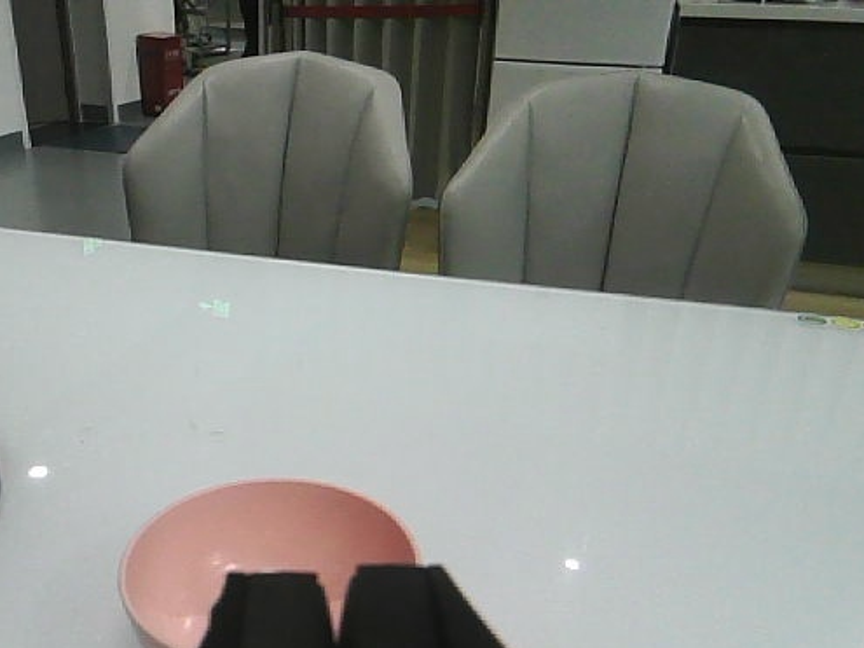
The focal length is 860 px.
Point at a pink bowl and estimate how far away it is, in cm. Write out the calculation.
Pixel: (253, 524)
Edges: (126, 605), (395, 517)
Size in the image = sqrt((395 - 126)^2 + (605 - 517)^2) = 283 px
Physical size: about 13.5 cm
Depth = focal length * physical size / size in the image = 860 * 13.5 / 283 = 41.0 cm
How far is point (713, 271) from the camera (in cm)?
118.2
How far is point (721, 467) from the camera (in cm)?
58.3
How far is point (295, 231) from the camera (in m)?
1.45
